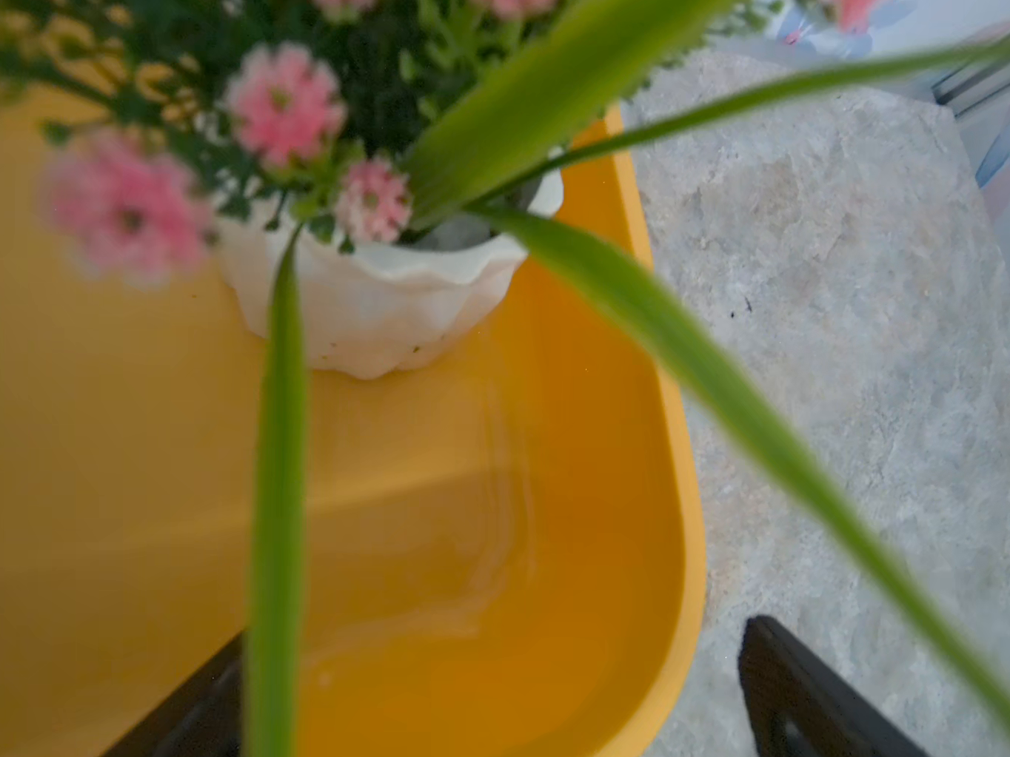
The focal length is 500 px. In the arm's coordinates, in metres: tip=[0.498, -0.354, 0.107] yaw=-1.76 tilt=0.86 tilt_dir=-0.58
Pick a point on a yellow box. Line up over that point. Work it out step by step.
Yellow box: pixel (7, 481)
Spot straight below the gripper: (416, 588)
Offset right in the image ≈ -0.113 m
Offset up in the image ≈ 0.029 m
Image right, in the arm's axes = (cos(yaw), sin(yaw)) = (cos(-1.76), sin(-1.76)) = (-0.188, -0.982)
Image up, in the arm's axes = (-sin(yaw), cos(yaw)) = (0.982, -0.188)
Move = offset right × image right + offset up × image up = -0.113 × (-0.188, -0.982) + 0.029 × (0.982, -0.188) = (0.050, 0.106) m
New position = tip + move = (0.498, -0.354) + (0.050, 0.106) = (0.548, -0.248) m
Length of the move = √(0.050² + 0.106²) = 0.117 m
Lined up before the move (within 0.02 m)? 0.117 ≥ 0.02, so no
